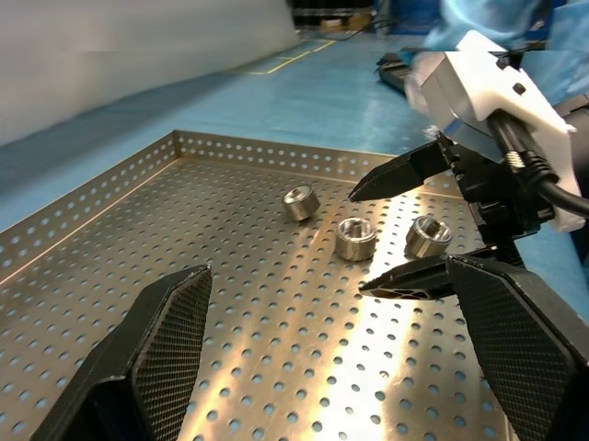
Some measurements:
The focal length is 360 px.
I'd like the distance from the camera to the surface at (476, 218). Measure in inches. 7.8 inches.
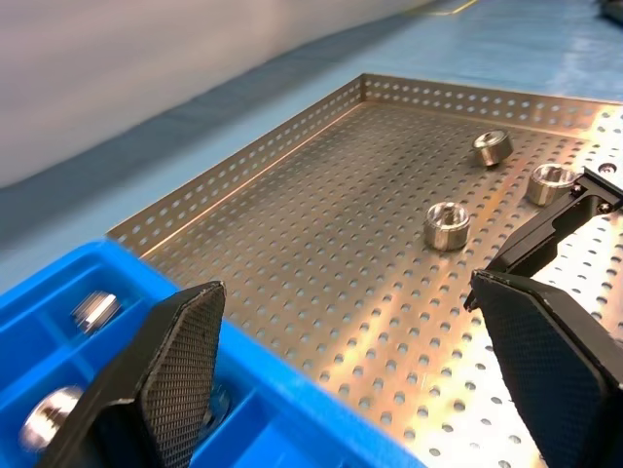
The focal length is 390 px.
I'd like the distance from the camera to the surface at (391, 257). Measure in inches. 11.8 inches.
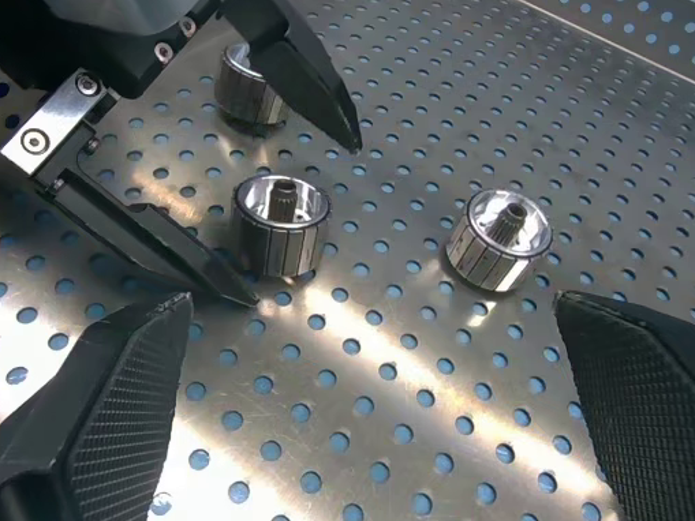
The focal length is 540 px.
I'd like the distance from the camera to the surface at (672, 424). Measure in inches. 2.9 inches.
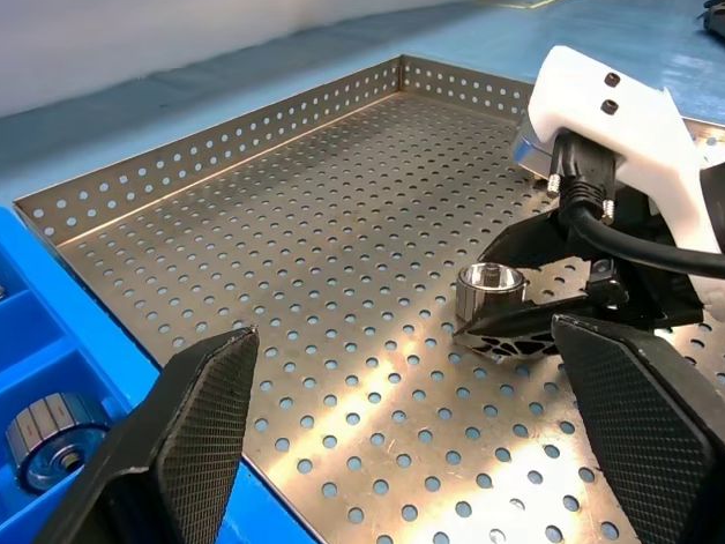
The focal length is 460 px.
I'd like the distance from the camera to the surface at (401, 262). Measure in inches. 11.1 inches.
